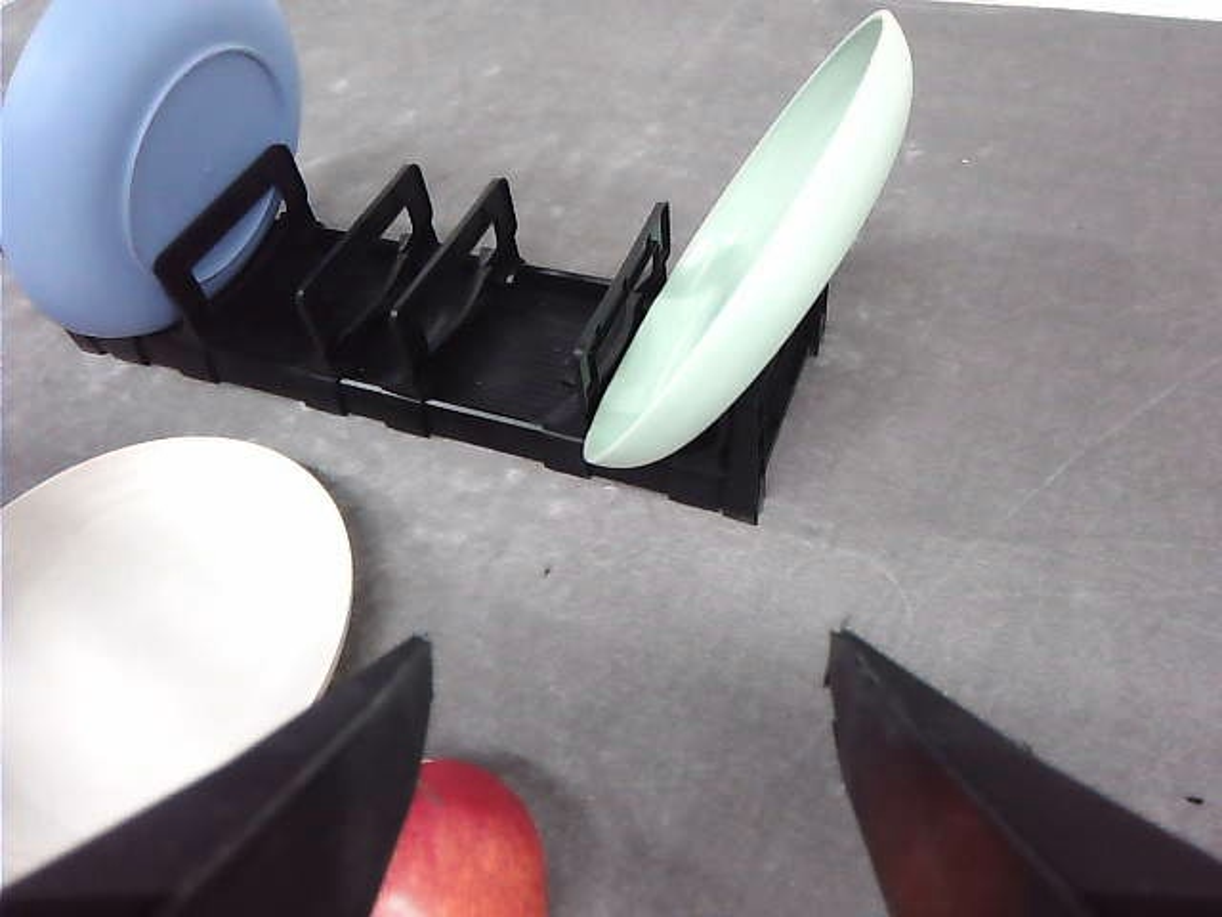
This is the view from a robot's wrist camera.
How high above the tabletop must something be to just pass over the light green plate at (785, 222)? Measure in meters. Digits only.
0.176

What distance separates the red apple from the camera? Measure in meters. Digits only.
0.244

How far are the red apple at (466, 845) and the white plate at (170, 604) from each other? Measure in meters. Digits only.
0.214

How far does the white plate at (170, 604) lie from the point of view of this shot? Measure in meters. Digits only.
0.383

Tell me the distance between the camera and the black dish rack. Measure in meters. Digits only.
0.459

